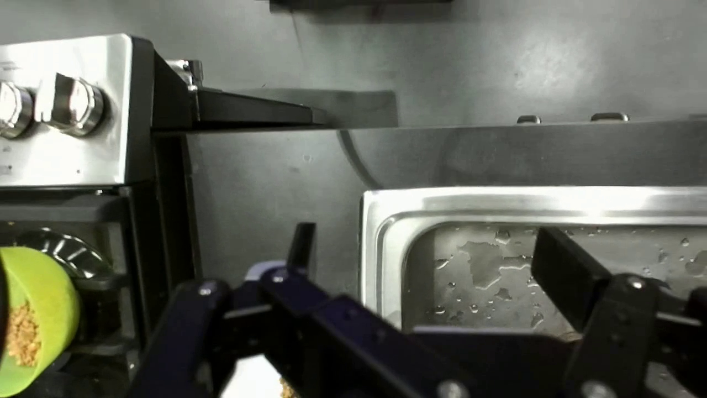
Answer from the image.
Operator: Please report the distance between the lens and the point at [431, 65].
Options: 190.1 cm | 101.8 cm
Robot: 101.8 cm
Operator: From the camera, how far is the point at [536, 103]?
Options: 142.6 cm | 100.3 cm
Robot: 100.3 cm
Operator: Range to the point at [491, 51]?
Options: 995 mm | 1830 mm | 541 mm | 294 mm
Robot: 995 mm
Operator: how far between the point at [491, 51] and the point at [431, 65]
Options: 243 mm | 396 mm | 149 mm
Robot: 149 mm
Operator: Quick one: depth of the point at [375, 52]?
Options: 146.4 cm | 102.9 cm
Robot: 102.9 cm
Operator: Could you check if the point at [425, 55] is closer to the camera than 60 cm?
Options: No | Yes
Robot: No
